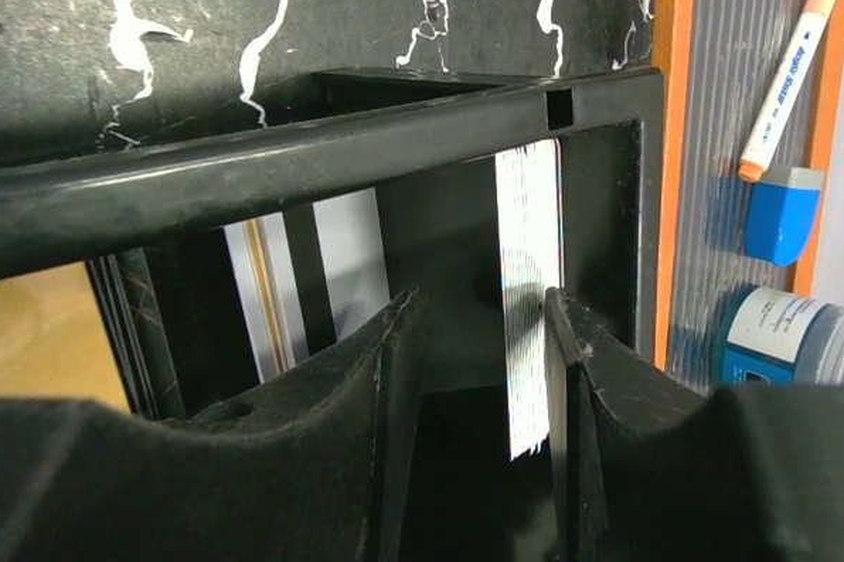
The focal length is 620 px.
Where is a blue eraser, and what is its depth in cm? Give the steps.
Location: (782, 204)
Edges: (771, 262), (791, 166)
Span in pixels = sqrt((791 - 771)**2 + (262 - 166)**2) = 98 px
True span ~ 5.0 cm
Distance = focal length * true span / span in pixels = 620 * 5.0 / 98 = 31.6 cm
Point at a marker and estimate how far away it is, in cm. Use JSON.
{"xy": [816, 10], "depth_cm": 30.7}
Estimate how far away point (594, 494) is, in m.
0.07
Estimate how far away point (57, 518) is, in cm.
3.3
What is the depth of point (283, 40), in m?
0.15
